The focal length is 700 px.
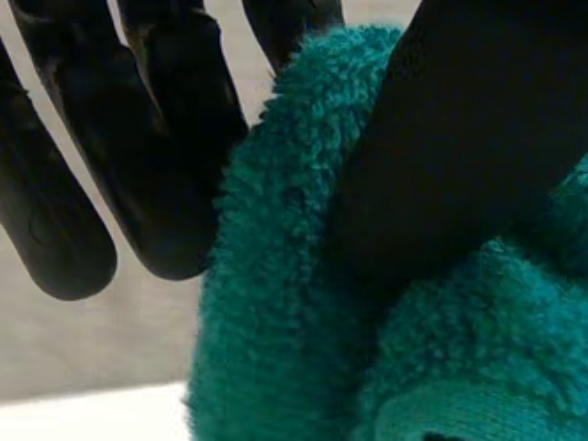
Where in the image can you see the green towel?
(470, 436)

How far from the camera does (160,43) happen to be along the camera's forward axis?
139 millimetres

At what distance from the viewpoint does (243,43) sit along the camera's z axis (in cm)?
69.3

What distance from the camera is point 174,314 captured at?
678 mm

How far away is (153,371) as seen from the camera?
67.2cm

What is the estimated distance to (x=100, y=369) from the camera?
2.123ft
